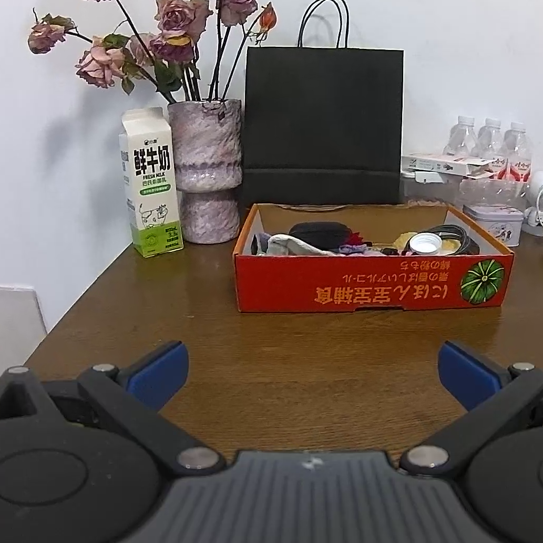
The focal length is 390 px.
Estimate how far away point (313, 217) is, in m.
0.633
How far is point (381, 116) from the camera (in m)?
0.593
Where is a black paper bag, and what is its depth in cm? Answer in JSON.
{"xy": [324, 128], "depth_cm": 60.1}
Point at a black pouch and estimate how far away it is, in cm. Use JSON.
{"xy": [318, 231], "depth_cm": 46.6}
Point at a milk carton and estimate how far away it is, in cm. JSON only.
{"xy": [151, 204], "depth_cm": 57.3}
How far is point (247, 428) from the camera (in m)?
0.277
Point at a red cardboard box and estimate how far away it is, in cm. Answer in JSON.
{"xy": [371, 286], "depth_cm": 43.0}
